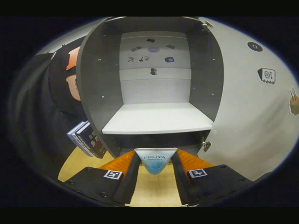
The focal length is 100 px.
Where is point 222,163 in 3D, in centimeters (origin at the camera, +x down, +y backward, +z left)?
(19.3, -23.3, -24.0)

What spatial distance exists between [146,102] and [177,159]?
49.7cm

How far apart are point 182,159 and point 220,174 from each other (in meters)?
0.057

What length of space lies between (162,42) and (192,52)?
0.569 ft

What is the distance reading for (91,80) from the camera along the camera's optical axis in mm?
248

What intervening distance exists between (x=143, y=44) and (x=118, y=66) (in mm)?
192

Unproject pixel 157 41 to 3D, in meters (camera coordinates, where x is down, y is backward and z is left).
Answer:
(-0.435, -0.422, -0.035)

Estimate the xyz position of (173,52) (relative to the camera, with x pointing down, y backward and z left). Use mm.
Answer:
(-372, -447, -125)

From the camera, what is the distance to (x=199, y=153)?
41.2 centimetres

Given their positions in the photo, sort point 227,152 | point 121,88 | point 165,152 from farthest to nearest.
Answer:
point 121,88
point 227,152
point 165,152

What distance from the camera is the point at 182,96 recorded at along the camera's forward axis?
57.3 centimetres

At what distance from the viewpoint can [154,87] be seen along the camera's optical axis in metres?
0.550

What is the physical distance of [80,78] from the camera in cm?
19.8

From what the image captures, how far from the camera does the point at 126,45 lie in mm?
438

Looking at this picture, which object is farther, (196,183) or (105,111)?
(105,111)

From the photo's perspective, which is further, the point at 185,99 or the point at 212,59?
the point at 185,99

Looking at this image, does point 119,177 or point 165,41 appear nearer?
point 119,177

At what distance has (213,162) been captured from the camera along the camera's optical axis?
28.7 centimetres

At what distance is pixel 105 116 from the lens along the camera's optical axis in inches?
13.46

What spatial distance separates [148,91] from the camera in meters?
0.559

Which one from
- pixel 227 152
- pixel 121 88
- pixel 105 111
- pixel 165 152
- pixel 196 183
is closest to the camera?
pixel 196 183

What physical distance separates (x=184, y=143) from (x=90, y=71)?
573 mm

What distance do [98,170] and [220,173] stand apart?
0.375 feet
